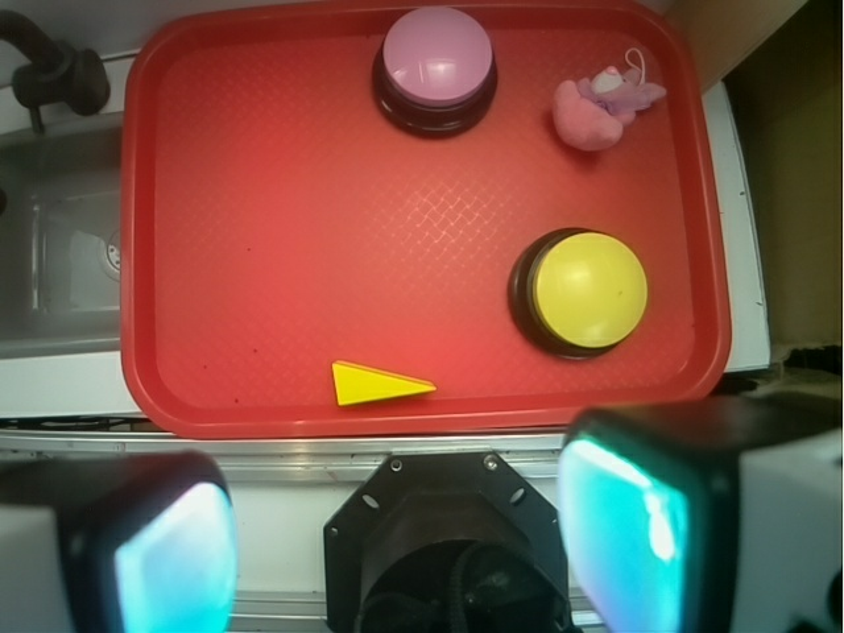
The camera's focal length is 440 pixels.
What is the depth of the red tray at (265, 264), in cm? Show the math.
True size ≈ 42.4 cm
Opposite edges: (122, 223), (717, 208)
Size in the image = √((717 - 122)² + (223 - 208)²) = 595 px
Depth = focal length · true size / size in the image = 440 · 42.4 / 595 = 31.4 cm
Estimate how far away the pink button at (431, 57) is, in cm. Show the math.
True size ≈ 7.4 cm
Opposite edges: (383, 57), (492, 57)
Size in the image = 492 - 383 = 109 px
Depth = focal length · true size / size in the image = 440 · 7.4 / 109 = 29.9 cm
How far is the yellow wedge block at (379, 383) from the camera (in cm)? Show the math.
True size ≈ 6.5 cm
Opposite edges: (334, 383), (431, 383)
Size in the image = 431 - 334 = 97 px
Depth = focal length · true size / size in the image = 440 · 6.5 / 97 = 29.5 cm
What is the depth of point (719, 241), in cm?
29.7
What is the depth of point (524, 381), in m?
0.302
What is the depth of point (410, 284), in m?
0.306
